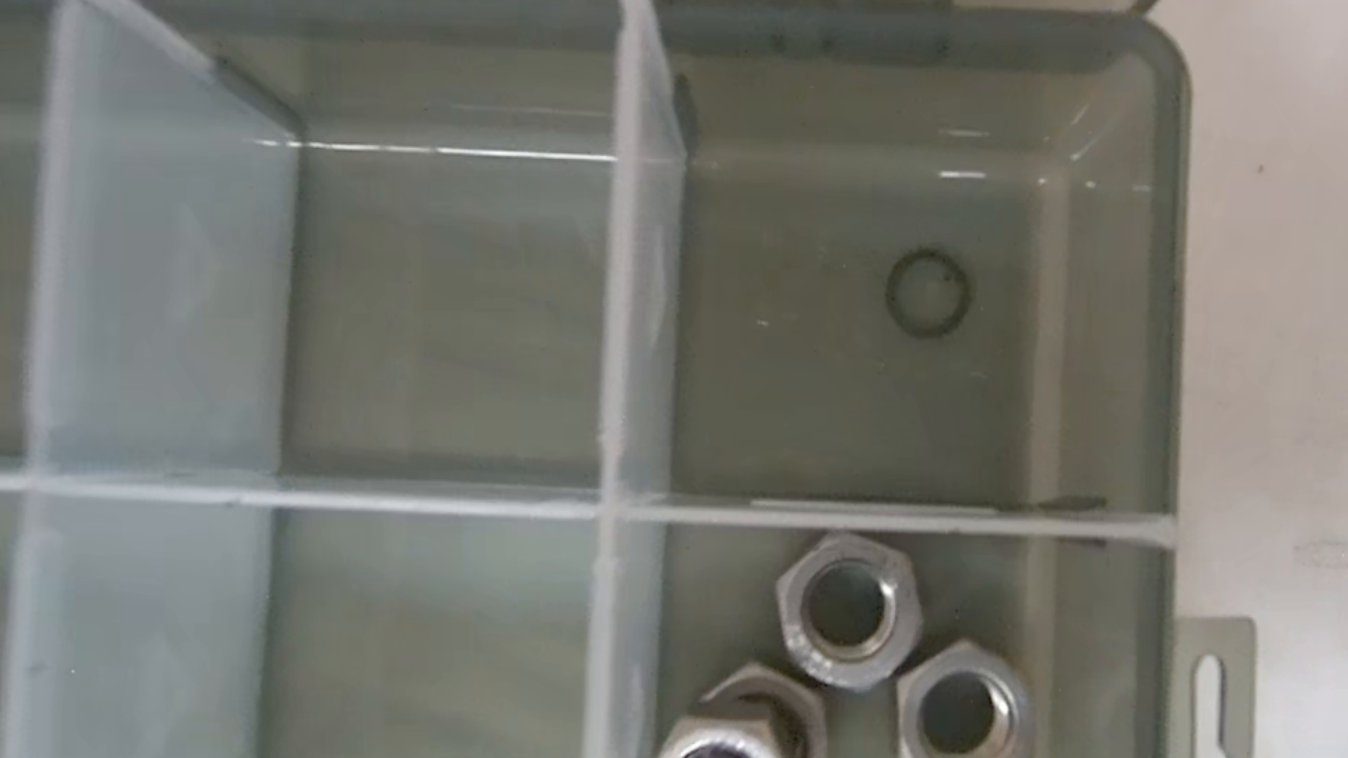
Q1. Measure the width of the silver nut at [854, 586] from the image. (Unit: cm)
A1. 2.4 cm.

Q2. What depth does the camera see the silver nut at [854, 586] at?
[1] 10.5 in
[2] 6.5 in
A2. 2

